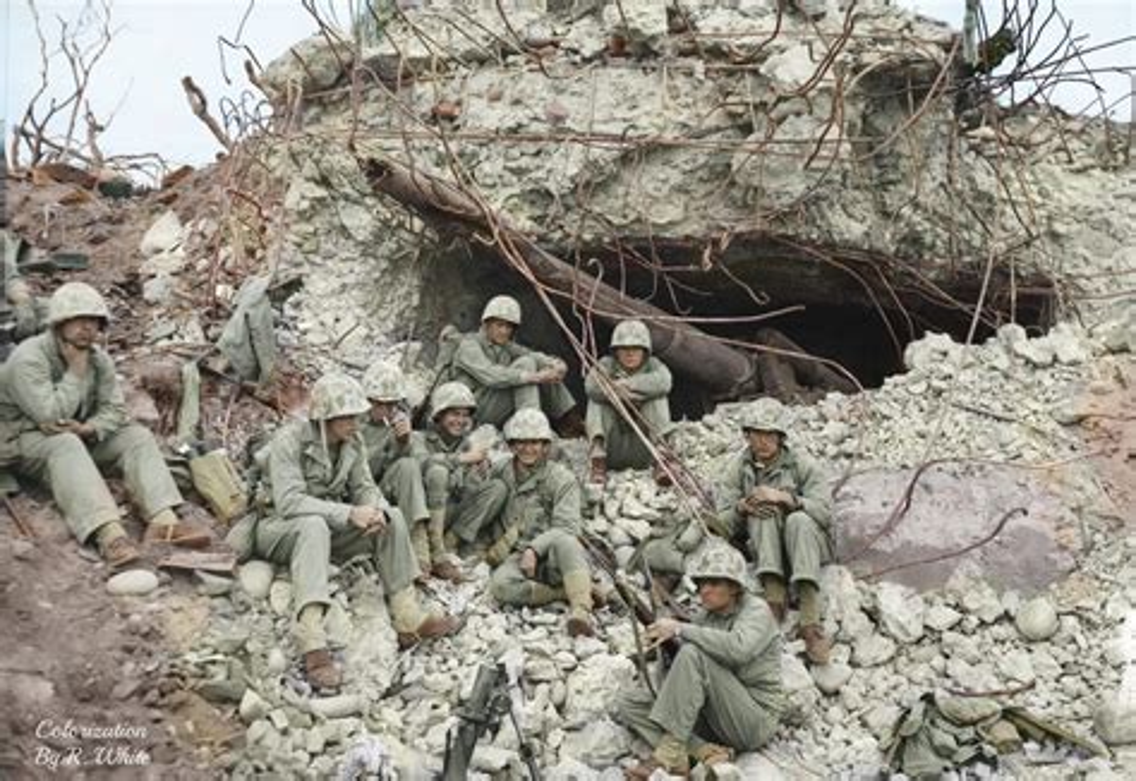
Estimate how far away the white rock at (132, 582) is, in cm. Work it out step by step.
Edge pixels: (105, 582), (159, 582)
Physical size ≈ 23.7 cm
Size in the image = 159 - 105 = 54 px
Focal length ≈ 1290 px
Distance from the camera = focal length × physical size / size in the image = 1290 × 23.7 / 54 = 566.2 cm
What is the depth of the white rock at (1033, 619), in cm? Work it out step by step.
Edge pixels: (1013, 619), (1059, 619)
Physical size ≈ 23.2 cm
Size in the image = 1059 - 1013 = 46 px
Distance from the camera = focal length × physical size / size in the image = 1290 × 23.2 / 46 = 650.6 cm
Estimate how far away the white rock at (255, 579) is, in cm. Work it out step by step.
Edge pixels: (255, 559), (255, 599)
Physical size ≈ 18.5 cm
Size in the image = 599 - 559 = 40 px
Distance from the camera = focal length × physical size / size in the image = 1290 × 18.5 / 40 = 596.6 cm
